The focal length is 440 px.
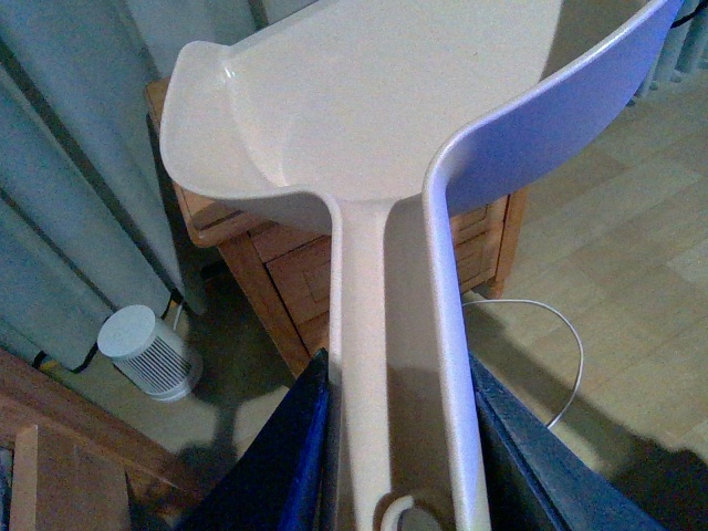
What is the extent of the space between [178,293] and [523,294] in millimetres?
754

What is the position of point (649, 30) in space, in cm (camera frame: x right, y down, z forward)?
(6.7, -5.4, 9.8)

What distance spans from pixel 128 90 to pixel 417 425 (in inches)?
30.85

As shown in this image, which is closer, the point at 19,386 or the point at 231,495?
the point at 231,495

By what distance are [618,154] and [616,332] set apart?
543mm

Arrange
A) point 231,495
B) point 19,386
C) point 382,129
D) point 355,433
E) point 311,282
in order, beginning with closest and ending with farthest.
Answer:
point 231,495 → point 355,433 → point 382,129 → point 19,386 → point 311,282

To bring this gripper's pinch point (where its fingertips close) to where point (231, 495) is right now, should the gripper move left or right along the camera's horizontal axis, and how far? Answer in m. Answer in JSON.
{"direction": "left", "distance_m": 0.026}

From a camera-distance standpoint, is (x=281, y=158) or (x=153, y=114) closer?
(x=281, y=158)

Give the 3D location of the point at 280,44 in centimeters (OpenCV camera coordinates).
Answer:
(-4.3, -13.4, 26.1)

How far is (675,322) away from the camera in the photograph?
82.2 centimetres

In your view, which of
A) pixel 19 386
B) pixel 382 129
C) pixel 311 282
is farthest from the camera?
pixel 311 282

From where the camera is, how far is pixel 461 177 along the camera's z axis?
0.113m

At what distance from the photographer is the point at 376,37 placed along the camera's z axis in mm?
237

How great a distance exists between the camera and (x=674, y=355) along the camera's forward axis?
2.569 feet

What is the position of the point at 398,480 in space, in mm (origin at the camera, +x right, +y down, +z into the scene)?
(9, 43, 90)

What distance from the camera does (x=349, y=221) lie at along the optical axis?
0.389 ft

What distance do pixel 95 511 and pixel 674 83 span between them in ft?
5.447

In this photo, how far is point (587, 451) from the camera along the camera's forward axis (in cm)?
70.5

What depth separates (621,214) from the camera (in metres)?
1.002

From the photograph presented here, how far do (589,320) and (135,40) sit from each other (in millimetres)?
925

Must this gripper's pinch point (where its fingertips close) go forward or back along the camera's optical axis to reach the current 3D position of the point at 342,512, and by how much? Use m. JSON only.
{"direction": "back", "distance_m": 0.022}

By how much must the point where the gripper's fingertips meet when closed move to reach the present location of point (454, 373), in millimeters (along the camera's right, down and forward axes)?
(9, -3, -22)

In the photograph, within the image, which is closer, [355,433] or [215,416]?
[355,433]

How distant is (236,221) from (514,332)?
0.615 m

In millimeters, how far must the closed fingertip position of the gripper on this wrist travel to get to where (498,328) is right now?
819

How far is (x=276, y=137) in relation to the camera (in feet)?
0.816

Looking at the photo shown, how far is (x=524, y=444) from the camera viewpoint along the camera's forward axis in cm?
6.9
